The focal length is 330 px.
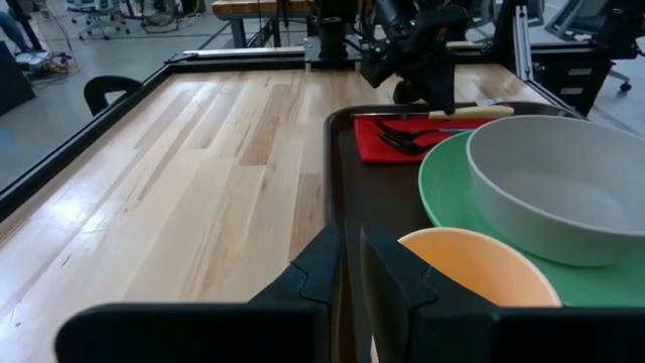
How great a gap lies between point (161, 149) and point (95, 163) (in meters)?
0.086

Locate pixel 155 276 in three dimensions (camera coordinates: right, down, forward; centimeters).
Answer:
(-15.0, 8.2, 28.8)

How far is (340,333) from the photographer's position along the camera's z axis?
23.4cm

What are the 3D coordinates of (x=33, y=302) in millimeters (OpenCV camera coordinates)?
(-245, 99, 272)

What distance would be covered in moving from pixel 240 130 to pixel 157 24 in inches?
199.68

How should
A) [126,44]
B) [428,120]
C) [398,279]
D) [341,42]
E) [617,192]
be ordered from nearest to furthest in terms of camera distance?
[398,279]
[617,192]
[428,120]
[341,42]
[126,44]

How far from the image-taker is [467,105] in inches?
19.64

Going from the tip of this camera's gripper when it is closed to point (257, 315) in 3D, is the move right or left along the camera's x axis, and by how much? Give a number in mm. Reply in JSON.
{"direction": "left", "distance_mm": 17}

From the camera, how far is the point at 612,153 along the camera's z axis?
30.6cm

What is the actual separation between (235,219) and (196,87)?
0.438m

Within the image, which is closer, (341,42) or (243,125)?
(243,125)

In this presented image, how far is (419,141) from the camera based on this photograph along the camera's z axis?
0.441 meters

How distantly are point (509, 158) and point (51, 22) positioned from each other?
5.297 meters

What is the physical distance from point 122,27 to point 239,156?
5277 mm

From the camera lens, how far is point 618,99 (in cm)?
250.0

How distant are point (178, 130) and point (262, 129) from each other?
13.7 centimetres

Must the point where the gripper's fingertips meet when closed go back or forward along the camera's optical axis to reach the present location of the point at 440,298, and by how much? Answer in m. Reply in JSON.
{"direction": "back", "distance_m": 0.049}

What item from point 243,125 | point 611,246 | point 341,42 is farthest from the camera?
point 341,42

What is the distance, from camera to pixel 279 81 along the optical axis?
2.213 ft

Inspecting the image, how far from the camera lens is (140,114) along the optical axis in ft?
1.891

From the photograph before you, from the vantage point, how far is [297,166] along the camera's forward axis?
0.422 m

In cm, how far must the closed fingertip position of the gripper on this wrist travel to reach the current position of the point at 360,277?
17.8

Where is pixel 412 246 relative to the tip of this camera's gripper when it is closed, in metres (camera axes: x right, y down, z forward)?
(0.040, 0.017, 0.078)

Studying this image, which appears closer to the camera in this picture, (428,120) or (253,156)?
(253,156)

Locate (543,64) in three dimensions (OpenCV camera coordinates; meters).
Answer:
(0.471, -0.259, 0.694)

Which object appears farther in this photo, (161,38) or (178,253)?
(161,38)

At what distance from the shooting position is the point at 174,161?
17.46 inches
